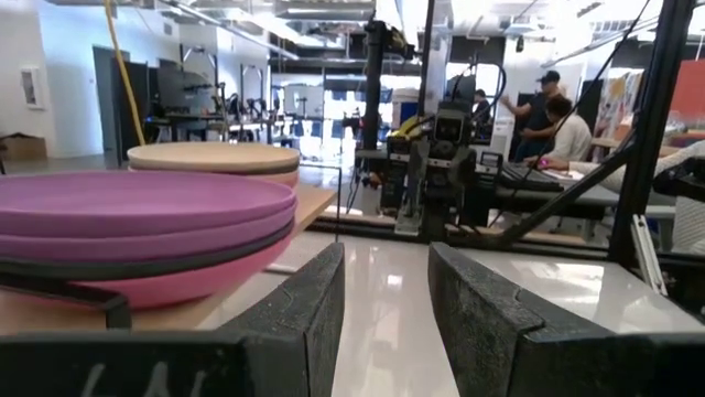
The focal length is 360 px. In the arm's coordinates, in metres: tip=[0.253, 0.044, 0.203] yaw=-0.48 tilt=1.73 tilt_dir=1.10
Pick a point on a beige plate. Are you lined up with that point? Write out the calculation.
Beige plate: pixel (240, 161)
Going straight down, the gripper lands: below the image
Offset right in the image: about -0.131 m
Offset up in the image: about 0.265 m
Image right, in the arm's axes = (cos(yaw), sin(yaw)) = (cos(-0.48), sin(-0.48)) = (0.887, -0.462)
Image up, in the arm's axes = (-sin(yaw), cos(yaw)) = (0.462, 0.887)
Move = offset right * image right + offset up * image up = -0.131 * (0.887, -0.462) + 0.265 * (0.462, 0.887) = (0.006, 0.296) m
New position = tip + move = (0.253, 0.044) + (0.006, 0.296) = (0.259, 0.340) m
Length of the move = sqrt(0.006^2 + 0.296^2) = 0.296 m
Lined up (within 0.02 m)? 0.296 >= 0.02, so no
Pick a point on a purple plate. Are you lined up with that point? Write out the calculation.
Purple plate: pixel (111, 203)
Going straight down, the gripper lands: below the image
Offset right in the image: about -0.206 m
Offset up in the image: about 0.172 m
Image right, in the arm's axes = (cos(yaw), sin(yaw)) = (cos(-0.48), sin(-0.48)) = (0.887, -0.462)
Image up, in the arm's axes = (-sin(yaw), cos(yaw)) = (0.462, 0.887)
Move = offset right * image right + offset up * image up = -0.206 * (0.887, -0.462) + 0.172 * (0.462, 0.887) = (-0.103, 0.248) m
New position = tip + move = (0.253, 0.044) + (-0.103, 0.248) = (0.150, 0.292) m
Length of the move = sqrt((-0.103)^2 + 0.248^2) = 0.269 m
Lined up (within 0.02 m)? 0.269 >= 0.02, so no
